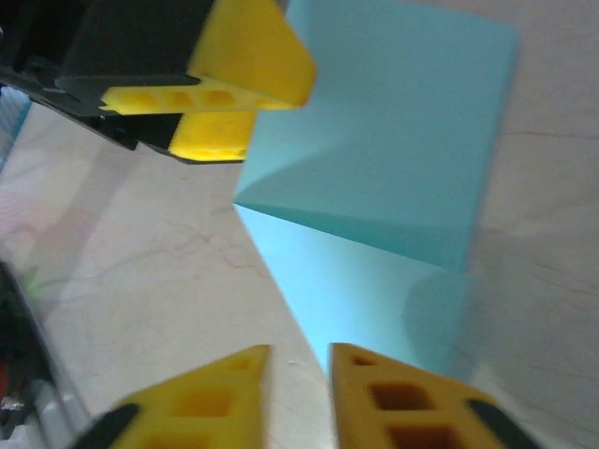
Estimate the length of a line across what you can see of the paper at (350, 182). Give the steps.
Physical size ≈ 9.4 cm
Endpoints: (246, 163), (477, 207)
Size in the image = √((477 - 246)² + (207 - 163)²) = 235 px
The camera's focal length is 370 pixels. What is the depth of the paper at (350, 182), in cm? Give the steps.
Distance from the camera = focal length · physical size / size in the image = 370 · 9.4 / 235 = 14.8 cm
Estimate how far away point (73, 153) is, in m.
0.37
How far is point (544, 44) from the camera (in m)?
0.14
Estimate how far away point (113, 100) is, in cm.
10.6
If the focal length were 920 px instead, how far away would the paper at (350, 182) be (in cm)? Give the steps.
Distance from the camera = focal length · physical size / size in the image = 920 · 9.4 / 235 = 36.8 cm
